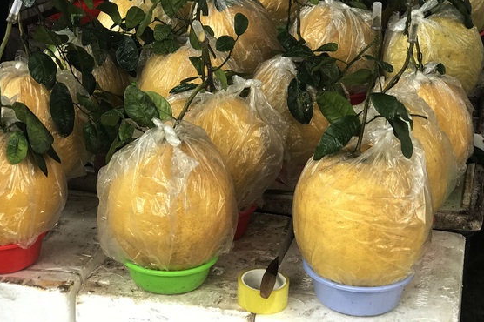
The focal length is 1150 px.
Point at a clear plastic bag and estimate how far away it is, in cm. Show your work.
Position in the image: (364, 211)
Opposite edges: (334, 281), (397, 140)
Size in pixels = √((397 − 334)² + (281 − 140)²) = 154 px
Physical size ≈ 24.6 cm
Distance from the camera = focal length × physical size / size in pixels = 1150 × 24.6 / 154 = 183.7 cm
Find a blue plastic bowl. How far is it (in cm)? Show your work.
Position in the image: (357, 296)
Opposite edges: (314, 290), (399, 300)
Size in pixels = √((399 − 314)² + (300 − 290)²) = 86 px
Physical size ≈ 14.0 cm
Distance from the camera = focal length × physical size / size in pixels = 1150 × 14.0 / 86 = 187.2 cm
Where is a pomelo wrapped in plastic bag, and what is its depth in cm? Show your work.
Position in the image: (167, 199)
Opposite edges: (141, 265), (195, 126)
Size in pixels = √((195 − 141)² + (265 − 126)²) = 149 px
Physical size ≈ 24.4 cm
Distance from the camera = focal length × physical size / size in pixels = 1150 × 24.4 / 149 = 188.3 cm
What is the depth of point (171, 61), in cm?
218.4
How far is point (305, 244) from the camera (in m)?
1.878
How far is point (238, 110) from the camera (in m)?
2.039
